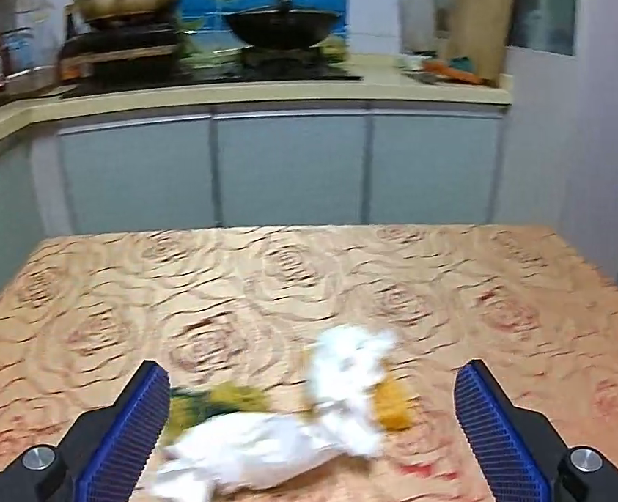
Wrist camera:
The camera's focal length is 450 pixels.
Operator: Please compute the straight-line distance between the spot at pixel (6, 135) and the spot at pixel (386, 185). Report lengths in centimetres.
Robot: 88 cm
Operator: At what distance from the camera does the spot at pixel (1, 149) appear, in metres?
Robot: 0.73 m
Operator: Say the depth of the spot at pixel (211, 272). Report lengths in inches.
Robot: 17 in
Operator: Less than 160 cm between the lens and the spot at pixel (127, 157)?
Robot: yes
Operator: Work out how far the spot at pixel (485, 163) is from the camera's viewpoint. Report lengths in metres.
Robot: 1.12 m
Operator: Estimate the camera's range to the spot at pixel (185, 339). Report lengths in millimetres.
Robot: 340 mm
